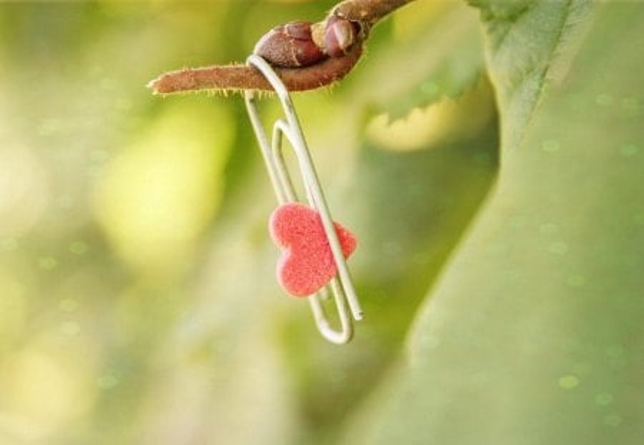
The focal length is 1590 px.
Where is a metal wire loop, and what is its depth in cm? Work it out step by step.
Position in the image: (314, 201)
Opposite edges: (254, 55), (348, 341)
Size in the image = sqrt((348 - 254)^2 + (341 - 55)^2) = 301 px
Physical size ≈ 3.2 cm
Depth = focal length * physical size / size in the image = 1590 * 3.2 / 301 = 16.9 cm
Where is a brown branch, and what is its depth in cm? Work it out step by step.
Position in the image: (255, 76)
Opposite edges: (149, 85), (357, 62)
Size in the image = sqrt((357 - 149)^2 + (85 - 62)^2) = 209 px
Physical size ≈ 2.1 cm
Depth = focal length * physical size / size in the image = 1590 * 2.1 / 209 = 16.0 cm
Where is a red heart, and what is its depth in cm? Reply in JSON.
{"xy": [305, 249], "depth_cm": 16.6}
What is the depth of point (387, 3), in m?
0.16
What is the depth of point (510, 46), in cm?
16.9
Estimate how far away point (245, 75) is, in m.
0.16
